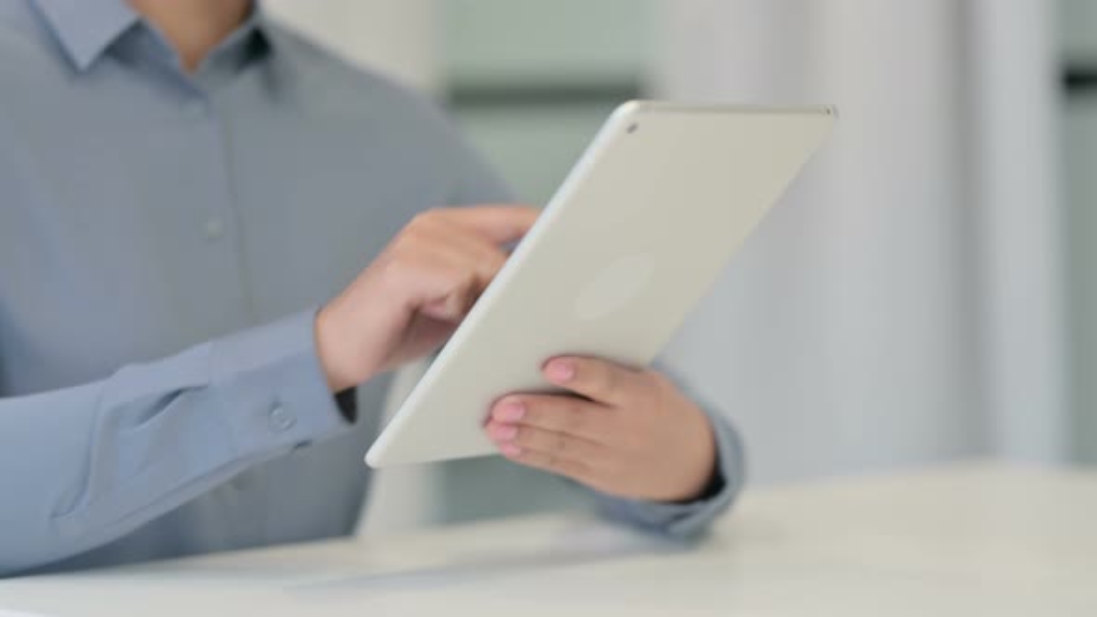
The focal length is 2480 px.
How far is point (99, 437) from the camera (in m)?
1.259
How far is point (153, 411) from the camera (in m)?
1.261
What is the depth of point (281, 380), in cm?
125.1
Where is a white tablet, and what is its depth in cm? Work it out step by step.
Pixel: (608, 262)
Endpoints: (370, 463), (832, 110)
Size in the image = sqrt((832 - 370)^2 + (463 - 110)^2) = 581 px
Physical size ≈ 28.8 cm
Distance from the camera = focal length * physical size / size in the image = 2480 * 28.8 / 581 = 122.9 cm
